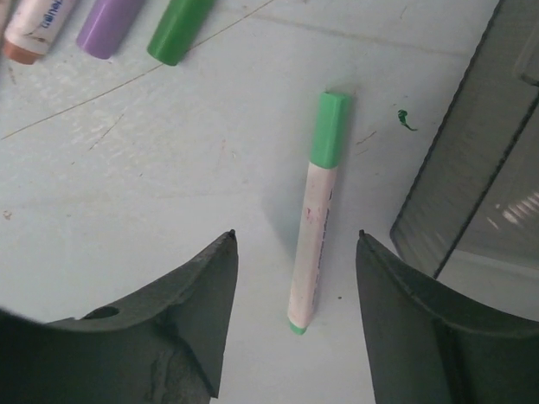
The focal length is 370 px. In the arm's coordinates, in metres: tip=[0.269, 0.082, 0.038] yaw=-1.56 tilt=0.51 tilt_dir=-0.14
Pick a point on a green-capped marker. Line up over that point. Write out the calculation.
Green-capped marker: pixel (178, 31)
Where the gripper would land: (290, 208)
Offset right in the image ~ -0.042 m
Offset up in the image ~ 0.076 m
Image right, in the arm's axes = (cos(yaw), sin(yaw)) = (cos(-1.56), sin(-1.56)) = (0.011, -1.000)
Image up, in the arm's axes = (-sin(yaw), cos(yaw)) = (1.000, 0.011)
Move = offset right * image right + offset up * image up = -0.042 * (0.011, -1.000) + 0.076 * (1.000, 0.011) = (0.076, 0.043) m
Goal = tip + move = (0.269, 0.082) + (0.076, 0.043) = (0.345, 0.125) m
Length of the move = sqrt(0.076**2 + 0.043**2) = 0.087 m
Lined up before moving (within 0.02 m)? 0.087 >= 0.02, so no
